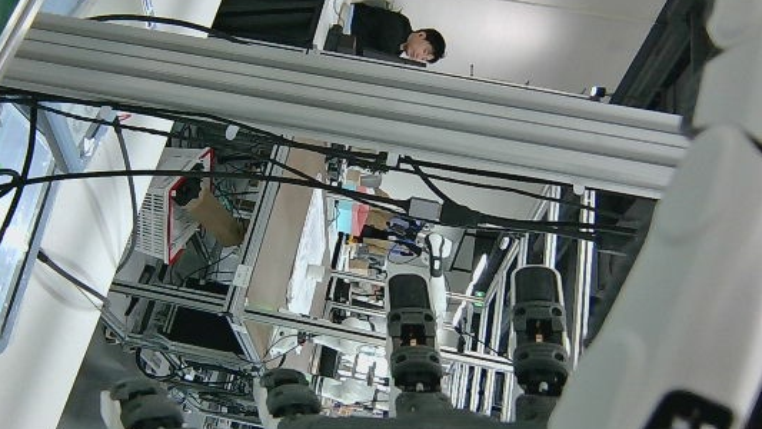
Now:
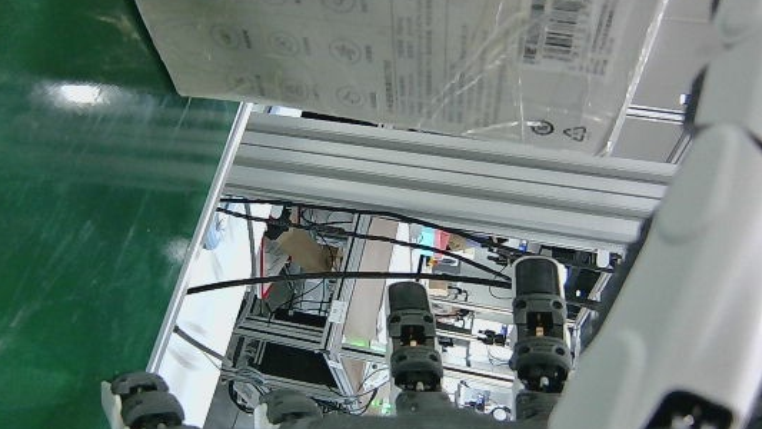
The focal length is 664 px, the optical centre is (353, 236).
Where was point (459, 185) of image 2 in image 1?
[269, 91]
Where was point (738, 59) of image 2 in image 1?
on the gripper
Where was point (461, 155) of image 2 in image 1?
[274, 66]
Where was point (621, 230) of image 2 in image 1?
[407, 135]
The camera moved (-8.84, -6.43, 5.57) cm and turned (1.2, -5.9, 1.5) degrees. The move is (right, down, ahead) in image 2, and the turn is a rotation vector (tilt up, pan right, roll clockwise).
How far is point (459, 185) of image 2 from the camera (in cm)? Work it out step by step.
In image 1: (269, 91)
Lens distortion: small
Corrected for the turn = (269, 91) rotated by (-1.2, 5.9, -1.5) degrees = (334, 108)
Disparity in x = 334 - 459 = -125 px
Pixels from centre = 334 - 353 = -19 px
Depth = (focal length · move right - pixels from centre · move ahead) / disparity = (664 · (-8.84) - (-19) · 5.57) / (-125) = (-5869.76 - (-105.83)) / (-125) = -5763.93 / (-125) = 46.1 cm
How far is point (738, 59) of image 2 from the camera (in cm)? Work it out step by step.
In image 1: it moves with the camera, so can't triangulate
Depth ≈ 8.0 cm
